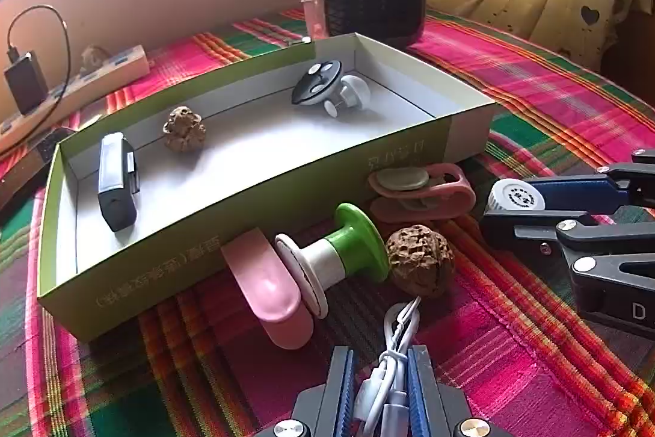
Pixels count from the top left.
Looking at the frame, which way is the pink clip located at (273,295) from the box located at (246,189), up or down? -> down
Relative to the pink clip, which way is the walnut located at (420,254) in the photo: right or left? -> right
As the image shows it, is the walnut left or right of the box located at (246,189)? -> right
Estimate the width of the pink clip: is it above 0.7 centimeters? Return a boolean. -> true
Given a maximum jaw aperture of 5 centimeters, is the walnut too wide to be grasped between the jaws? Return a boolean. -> false
